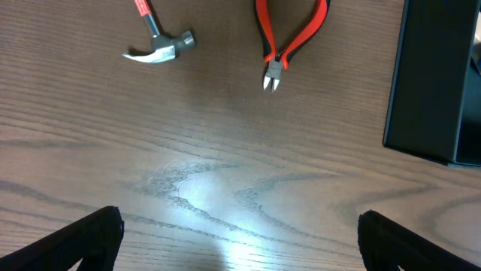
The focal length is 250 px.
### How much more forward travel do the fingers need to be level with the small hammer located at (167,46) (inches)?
6.5 in

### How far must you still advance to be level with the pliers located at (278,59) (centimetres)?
17.3 cm

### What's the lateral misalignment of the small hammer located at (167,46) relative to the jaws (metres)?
0.068 m left

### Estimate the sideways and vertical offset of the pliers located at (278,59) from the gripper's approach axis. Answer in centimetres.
3.5 cm right and 3.5 cm up

